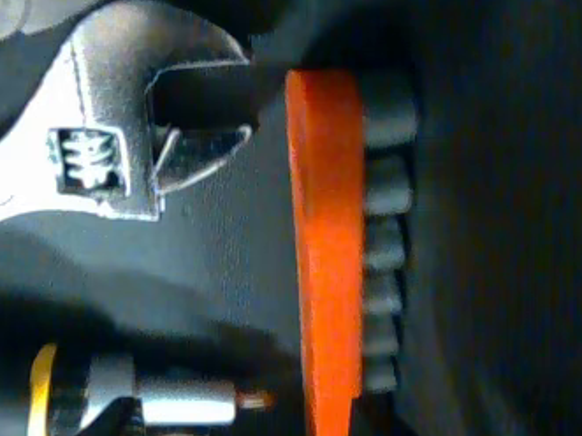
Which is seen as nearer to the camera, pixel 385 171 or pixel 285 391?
pixel 385 171

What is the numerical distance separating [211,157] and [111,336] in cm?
5.5

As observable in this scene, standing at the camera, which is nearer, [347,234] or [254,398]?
[347,234]

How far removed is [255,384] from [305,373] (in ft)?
0.05

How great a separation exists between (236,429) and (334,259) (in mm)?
65

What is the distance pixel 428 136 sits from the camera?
110mm

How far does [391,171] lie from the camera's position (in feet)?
0.37

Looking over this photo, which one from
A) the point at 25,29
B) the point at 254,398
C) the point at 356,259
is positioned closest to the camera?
the point at 25,29

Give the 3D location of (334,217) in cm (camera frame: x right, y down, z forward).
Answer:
(0.8, 0.0, 11.2)

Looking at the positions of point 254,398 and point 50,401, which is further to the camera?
point 254,398

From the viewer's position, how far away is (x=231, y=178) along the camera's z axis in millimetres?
124

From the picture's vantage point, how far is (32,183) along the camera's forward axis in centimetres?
11.3

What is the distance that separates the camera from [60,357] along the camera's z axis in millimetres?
131

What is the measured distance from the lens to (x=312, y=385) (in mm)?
134

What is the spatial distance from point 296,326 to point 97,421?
69mm

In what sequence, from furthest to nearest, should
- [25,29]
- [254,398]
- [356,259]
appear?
1. [254,398]
2. [356,259]
3. [25,29]

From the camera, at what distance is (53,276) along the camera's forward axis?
131 millimetres

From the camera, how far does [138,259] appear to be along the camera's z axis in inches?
5.16

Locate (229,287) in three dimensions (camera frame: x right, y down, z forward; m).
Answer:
(-0.015, 0.017, 0.136)

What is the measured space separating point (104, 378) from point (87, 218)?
3.8cm

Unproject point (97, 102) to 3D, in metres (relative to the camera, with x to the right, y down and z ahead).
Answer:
(-0.037, -0.022, 0.106)

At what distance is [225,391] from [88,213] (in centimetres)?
5.5

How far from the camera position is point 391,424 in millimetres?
81
